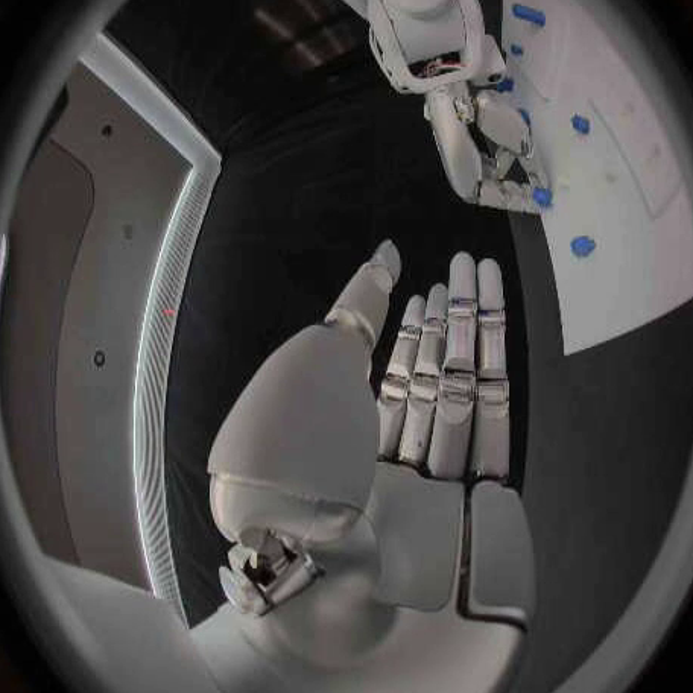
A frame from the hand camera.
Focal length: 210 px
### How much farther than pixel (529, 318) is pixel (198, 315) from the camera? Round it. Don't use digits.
eighty-five centimetres

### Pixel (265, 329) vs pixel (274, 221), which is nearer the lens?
pixel (265, 329)

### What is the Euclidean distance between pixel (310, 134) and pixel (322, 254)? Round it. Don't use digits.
eighty centimetres

